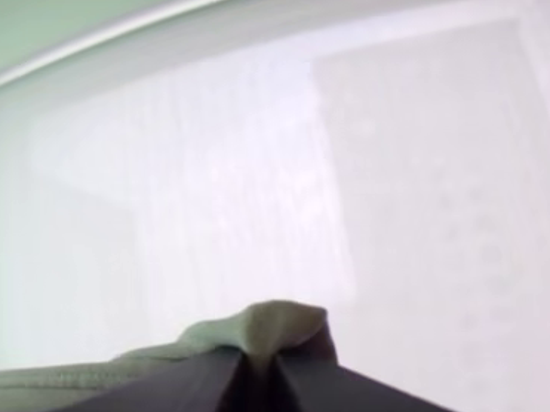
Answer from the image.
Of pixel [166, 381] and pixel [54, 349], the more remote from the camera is pixel [54, 349].
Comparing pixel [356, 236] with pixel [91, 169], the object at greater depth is pixel [91, 169].
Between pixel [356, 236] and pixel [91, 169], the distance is 45.7 centimeters.
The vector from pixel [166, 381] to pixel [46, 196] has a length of 86.9 centimeters.
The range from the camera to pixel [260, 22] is 80.8 centimeters.
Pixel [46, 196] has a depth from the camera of 84.8 centimeters.
